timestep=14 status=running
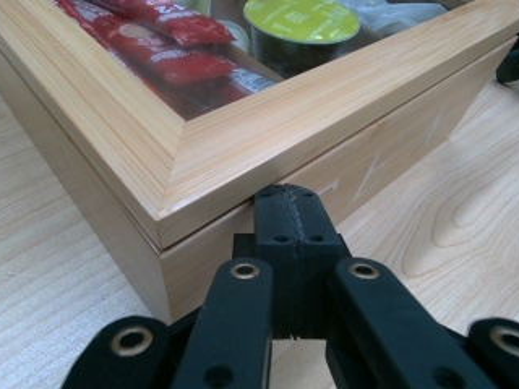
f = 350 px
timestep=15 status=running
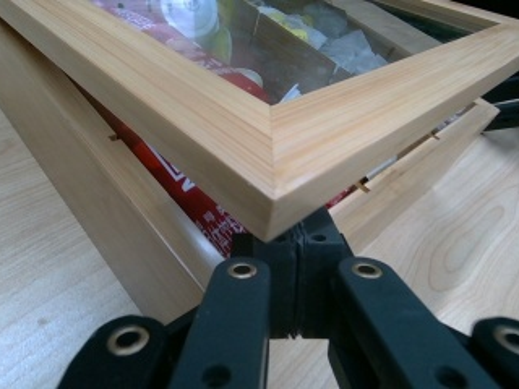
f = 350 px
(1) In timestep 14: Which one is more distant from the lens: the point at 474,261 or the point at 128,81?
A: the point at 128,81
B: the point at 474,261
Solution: B: the point at 474,261
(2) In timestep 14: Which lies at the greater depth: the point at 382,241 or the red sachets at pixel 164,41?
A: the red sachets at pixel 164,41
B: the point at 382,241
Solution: B: the point at 382,241
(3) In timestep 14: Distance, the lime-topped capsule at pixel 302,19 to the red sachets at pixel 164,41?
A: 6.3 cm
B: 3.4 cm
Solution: A: 6.3 cm
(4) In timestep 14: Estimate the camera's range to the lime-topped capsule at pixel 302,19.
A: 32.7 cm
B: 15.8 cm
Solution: B: 15.8 cm
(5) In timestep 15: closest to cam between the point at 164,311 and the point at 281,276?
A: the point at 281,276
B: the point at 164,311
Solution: A: the point at 281,276
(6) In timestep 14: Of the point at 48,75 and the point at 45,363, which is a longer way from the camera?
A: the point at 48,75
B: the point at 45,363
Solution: B: the point at 45,363
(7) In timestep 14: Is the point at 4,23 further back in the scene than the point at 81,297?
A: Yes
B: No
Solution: B: No
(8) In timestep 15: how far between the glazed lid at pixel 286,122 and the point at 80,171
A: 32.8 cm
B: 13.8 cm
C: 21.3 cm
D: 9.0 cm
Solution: D: 9.0 cm
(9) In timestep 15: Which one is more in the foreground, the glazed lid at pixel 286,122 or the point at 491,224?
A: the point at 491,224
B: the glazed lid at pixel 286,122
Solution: B: the glazed lid at pixel 286,122
